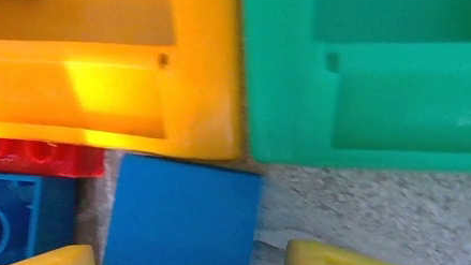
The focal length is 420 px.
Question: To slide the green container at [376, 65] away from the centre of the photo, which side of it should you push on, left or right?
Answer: left

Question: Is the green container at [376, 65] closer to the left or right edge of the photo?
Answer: right

